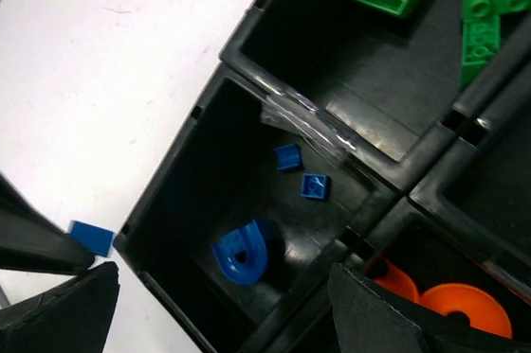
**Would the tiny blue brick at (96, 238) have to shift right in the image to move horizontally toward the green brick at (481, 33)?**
yes

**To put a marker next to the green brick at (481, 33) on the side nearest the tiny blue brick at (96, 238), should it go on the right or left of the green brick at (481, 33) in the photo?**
left

